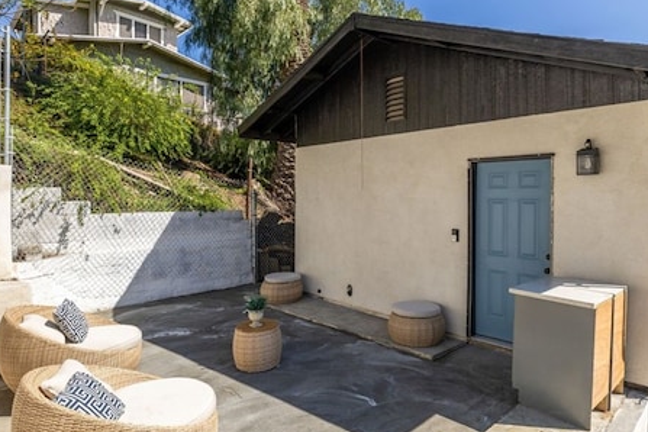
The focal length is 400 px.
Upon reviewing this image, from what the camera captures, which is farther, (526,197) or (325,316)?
(325,316)

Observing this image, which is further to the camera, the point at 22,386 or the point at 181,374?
the point at 181,374

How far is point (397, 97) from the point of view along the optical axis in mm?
5797

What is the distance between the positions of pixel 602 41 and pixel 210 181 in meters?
9.42

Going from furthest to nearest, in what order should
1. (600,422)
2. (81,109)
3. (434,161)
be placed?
1. (81,109)
2. (434,161)
3. (600,422)

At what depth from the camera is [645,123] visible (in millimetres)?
3365

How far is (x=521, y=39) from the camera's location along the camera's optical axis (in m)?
3.76

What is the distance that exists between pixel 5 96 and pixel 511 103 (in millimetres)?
6405

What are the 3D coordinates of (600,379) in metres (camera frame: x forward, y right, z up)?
(3.10, 2.31, -1.35)

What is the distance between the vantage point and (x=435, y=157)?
5.30m

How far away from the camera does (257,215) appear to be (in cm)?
924

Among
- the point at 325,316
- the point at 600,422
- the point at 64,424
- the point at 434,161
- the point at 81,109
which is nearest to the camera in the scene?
the point at 64,424

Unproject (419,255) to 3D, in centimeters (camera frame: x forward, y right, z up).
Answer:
(563, 140, -56)

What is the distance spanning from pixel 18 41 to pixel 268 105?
4.37 metres

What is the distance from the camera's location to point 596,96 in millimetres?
3696

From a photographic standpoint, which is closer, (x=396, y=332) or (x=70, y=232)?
(x=396, y=332)

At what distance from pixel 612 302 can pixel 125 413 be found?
378 centimetres

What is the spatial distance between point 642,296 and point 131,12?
19.0 meters

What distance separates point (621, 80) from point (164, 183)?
826 centimetres

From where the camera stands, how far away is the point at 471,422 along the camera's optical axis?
3295mm

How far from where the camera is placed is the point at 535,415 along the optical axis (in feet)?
10.6

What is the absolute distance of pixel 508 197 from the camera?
462 centimetres

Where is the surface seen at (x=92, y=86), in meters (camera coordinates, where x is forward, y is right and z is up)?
(9.55, -5.04, 2.90)
